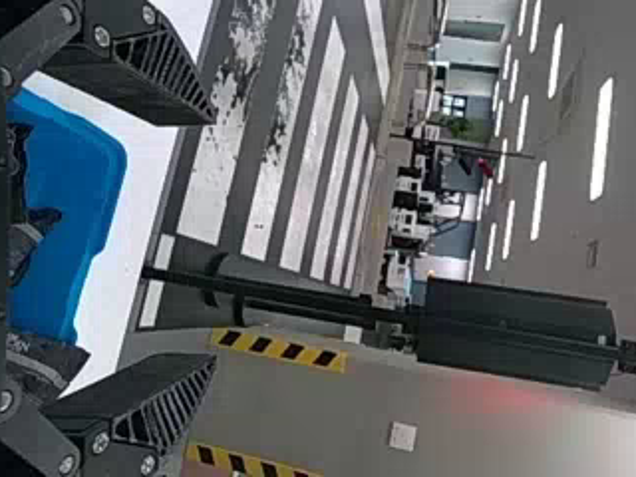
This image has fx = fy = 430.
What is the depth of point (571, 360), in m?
1.601
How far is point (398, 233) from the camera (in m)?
9.979
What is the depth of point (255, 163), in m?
2.697
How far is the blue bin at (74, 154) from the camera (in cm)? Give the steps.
Actual span ≈ 23.0 cm
Opposite edges: (67, 111), (69, 342)
Span in pixels = √((69 − 67)² + (342 − 111)²) = 231 px
Distance = focal length × actual span / span in pixels = 430 × 23.0 / 231 = 42.8 cm
